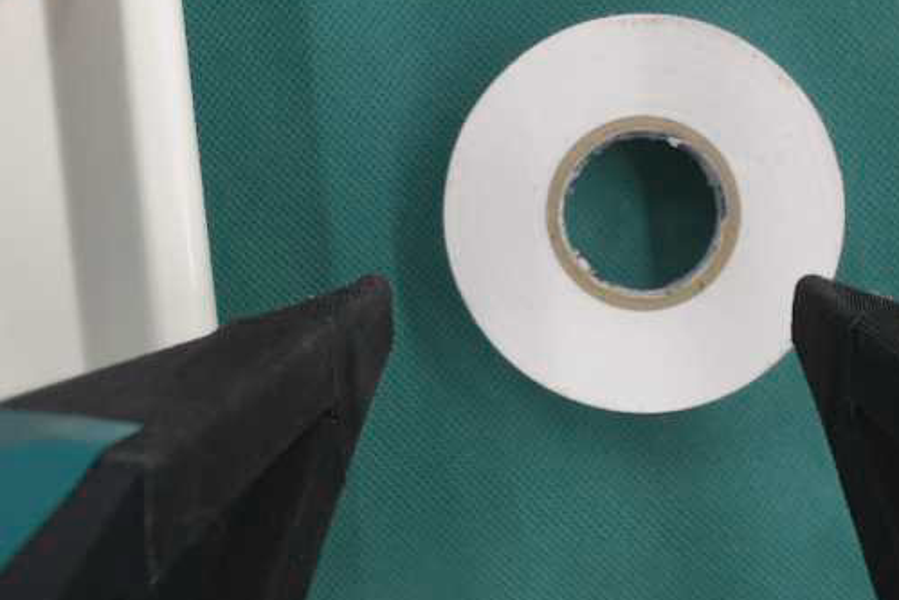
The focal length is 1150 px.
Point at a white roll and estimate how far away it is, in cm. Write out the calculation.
Pixel: (687, 343)
Endpoints: (539, 382), (743, 40)
Span in the image = √((743 - 539)² + (382 - 40)²) = 398 px
True span ≈ 7.6 cm
Distance from the camera = focal length × true span / span in the image = 1150 × 7.6 / 398 = 22.0 cm
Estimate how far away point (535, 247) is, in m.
0.219
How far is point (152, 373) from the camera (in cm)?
11.7
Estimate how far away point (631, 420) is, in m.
0.237
